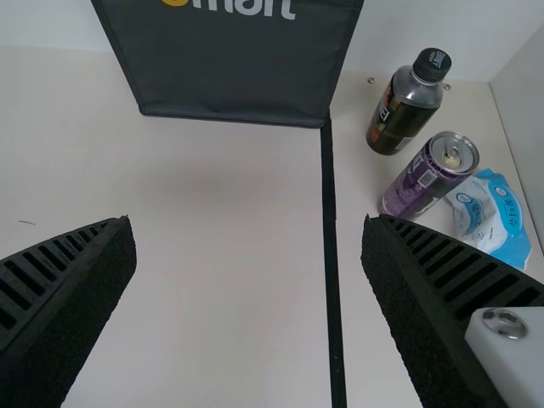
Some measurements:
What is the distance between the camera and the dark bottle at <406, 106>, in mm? It's about 430 mm away.
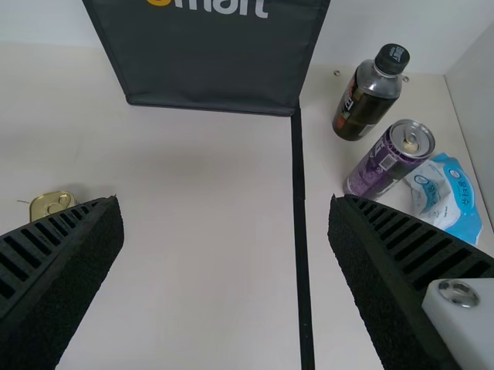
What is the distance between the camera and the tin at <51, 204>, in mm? It's about 397 mm away.
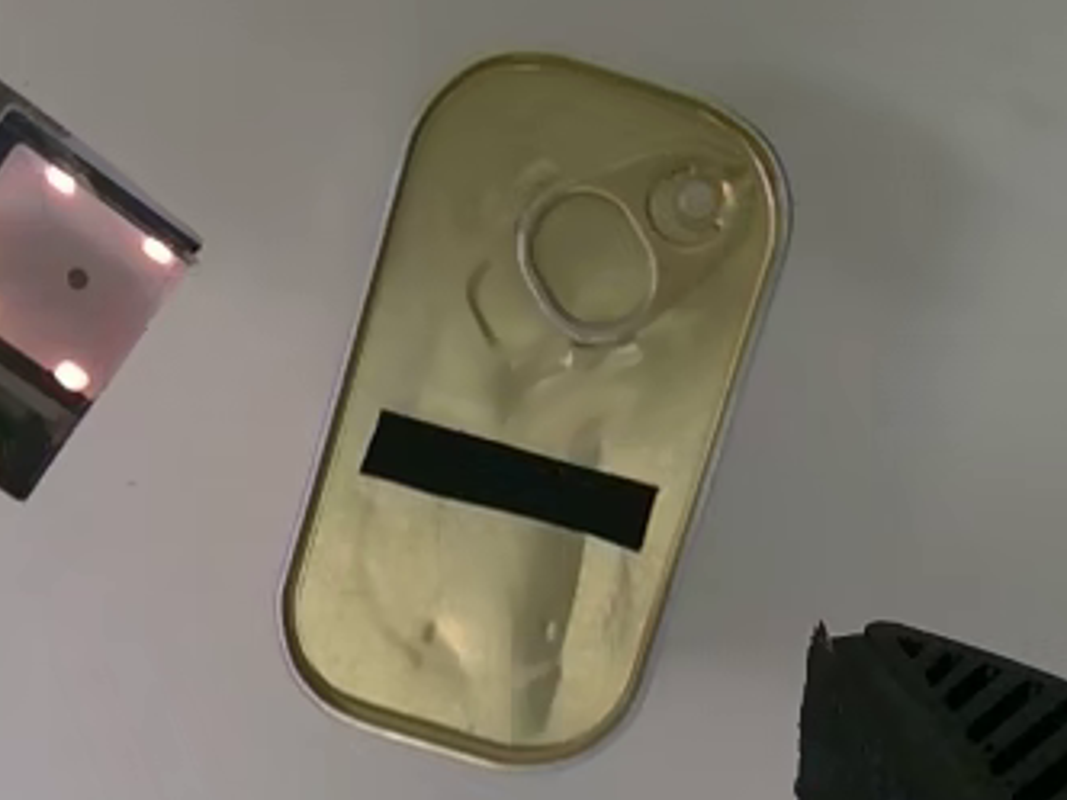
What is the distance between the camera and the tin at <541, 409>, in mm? It's about 183 mm away.
